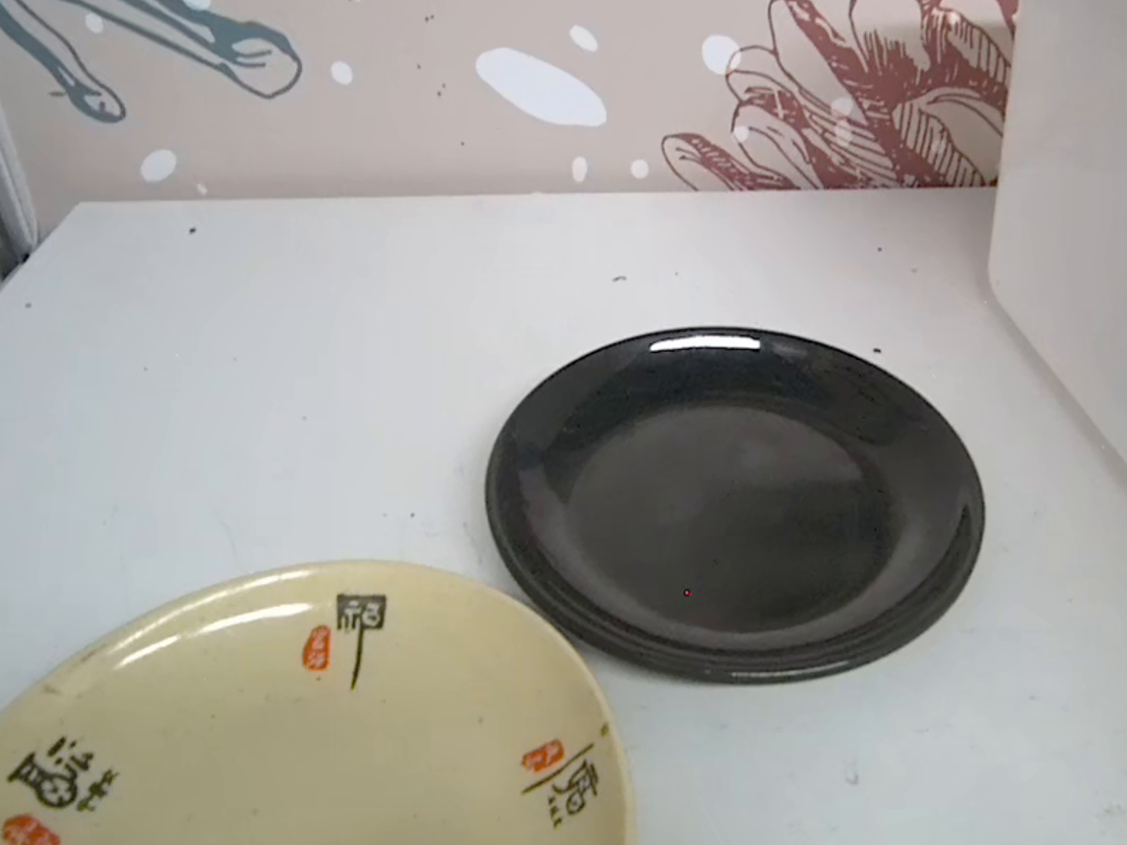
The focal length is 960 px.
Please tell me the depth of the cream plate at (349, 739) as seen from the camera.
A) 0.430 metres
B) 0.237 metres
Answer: B) 0.237 metres
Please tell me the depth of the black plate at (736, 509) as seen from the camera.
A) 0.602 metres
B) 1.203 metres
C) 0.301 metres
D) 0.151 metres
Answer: C) 0.301 metres
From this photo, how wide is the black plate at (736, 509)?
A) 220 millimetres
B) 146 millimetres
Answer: B) 146 millimetres
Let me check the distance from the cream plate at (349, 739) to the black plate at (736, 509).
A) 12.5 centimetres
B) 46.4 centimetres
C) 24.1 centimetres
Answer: A) 12.5 centimetres
